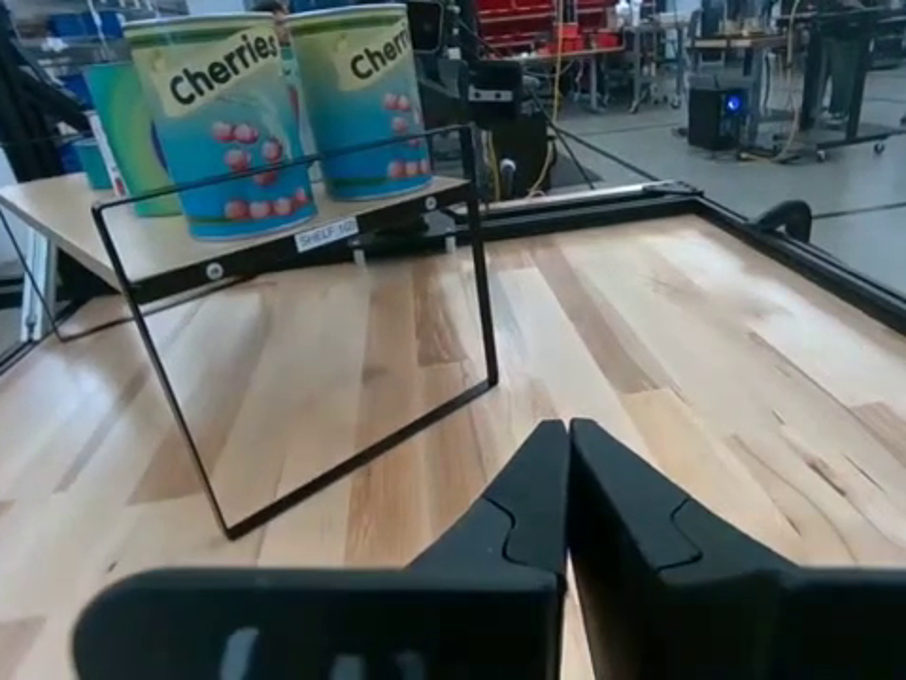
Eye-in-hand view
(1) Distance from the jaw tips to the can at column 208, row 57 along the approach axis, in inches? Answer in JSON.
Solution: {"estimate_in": 8.1}
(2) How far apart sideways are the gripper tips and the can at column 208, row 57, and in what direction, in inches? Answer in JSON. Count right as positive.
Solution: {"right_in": -5.9}
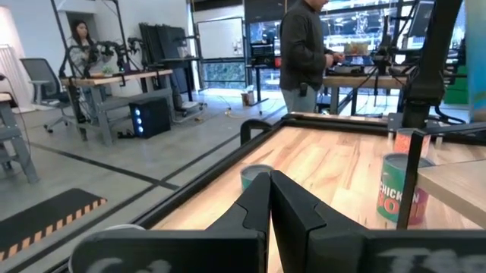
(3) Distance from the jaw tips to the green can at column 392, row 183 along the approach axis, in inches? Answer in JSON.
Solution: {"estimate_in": 8.2}
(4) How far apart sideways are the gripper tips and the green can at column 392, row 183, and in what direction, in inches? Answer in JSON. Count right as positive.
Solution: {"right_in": 7.7}
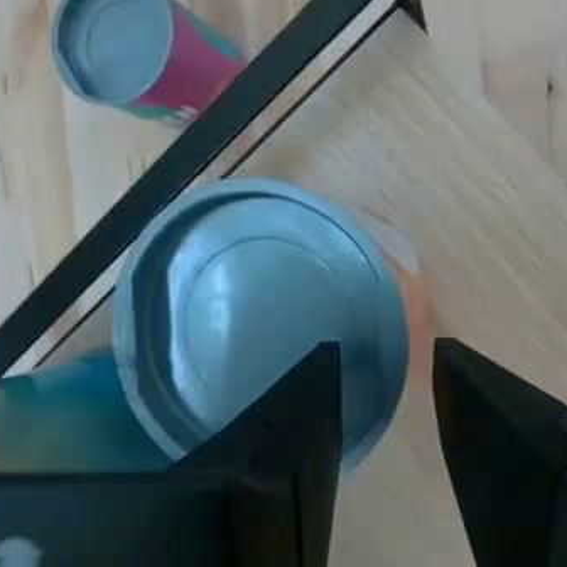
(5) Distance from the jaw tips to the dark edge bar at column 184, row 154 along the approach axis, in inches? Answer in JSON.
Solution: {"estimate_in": 1.7}
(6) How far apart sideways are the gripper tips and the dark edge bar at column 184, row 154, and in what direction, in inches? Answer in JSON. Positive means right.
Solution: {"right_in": -1.9}
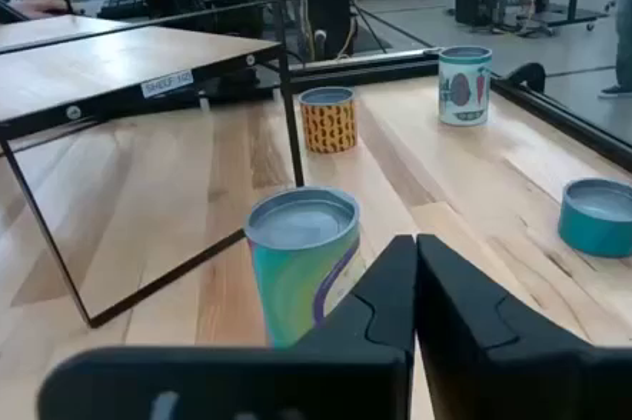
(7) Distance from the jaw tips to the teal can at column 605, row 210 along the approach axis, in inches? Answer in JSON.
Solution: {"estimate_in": 9.0}
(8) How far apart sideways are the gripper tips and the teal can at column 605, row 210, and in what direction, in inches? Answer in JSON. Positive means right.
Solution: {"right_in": 6.5}
